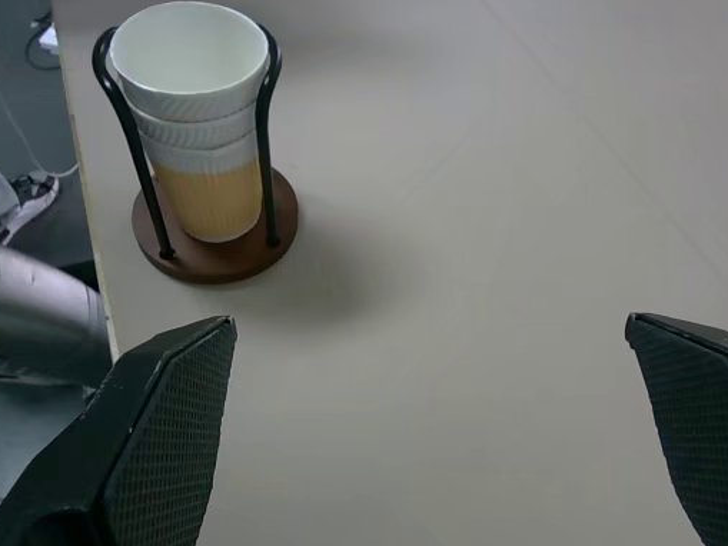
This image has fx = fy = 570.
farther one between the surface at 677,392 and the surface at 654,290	the surface at 654,290
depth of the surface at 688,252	16.2 in
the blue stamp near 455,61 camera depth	can't see any blue stamp
